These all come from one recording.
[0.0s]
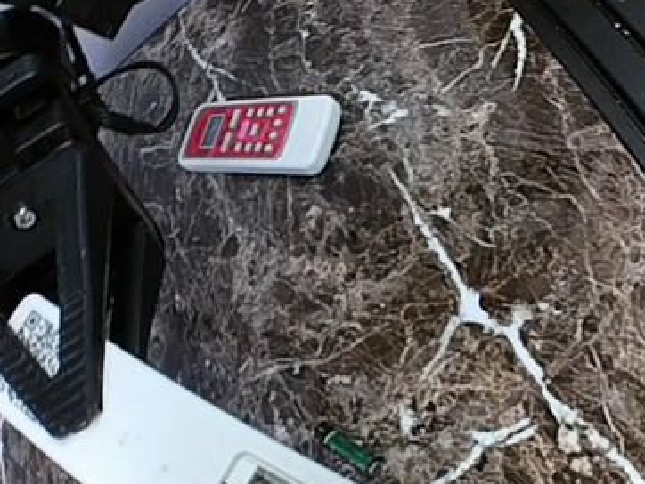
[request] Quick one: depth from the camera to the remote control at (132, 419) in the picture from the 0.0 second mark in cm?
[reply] 14.2
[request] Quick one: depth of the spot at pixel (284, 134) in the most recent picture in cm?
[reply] 39.8
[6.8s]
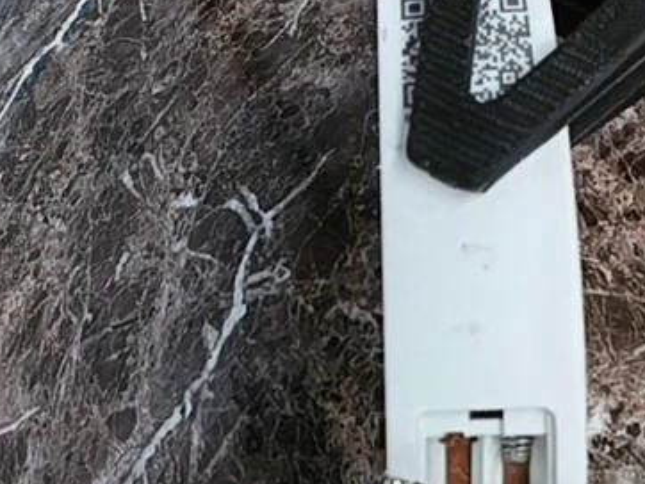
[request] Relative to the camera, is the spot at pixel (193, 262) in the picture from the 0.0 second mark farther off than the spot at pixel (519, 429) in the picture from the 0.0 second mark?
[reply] Yes
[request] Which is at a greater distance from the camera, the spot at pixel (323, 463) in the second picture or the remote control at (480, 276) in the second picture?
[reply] spot at pixel (323, 463) in the second picture
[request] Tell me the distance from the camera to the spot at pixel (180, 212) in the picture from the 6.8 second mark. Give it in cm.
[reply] 30.6
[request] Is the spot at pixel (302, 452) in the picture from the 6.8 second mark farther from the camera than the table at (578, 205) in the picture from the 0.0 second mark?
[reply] No
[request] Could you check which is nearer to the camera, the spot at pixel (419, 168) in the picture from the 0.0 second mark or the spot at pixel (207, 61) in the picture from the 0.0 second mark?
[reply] spot at pixel (419, 168) in the picture from the 0.0 second mark
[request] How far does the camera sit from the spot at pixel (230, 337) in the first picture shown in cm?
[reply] 38.8
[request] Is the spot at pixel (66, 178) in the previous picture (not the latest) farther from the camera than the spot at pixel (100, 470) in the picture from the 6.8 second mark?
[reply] No
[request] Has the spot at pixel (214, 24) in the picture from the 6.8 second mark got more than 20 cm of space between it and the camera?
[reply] Yes
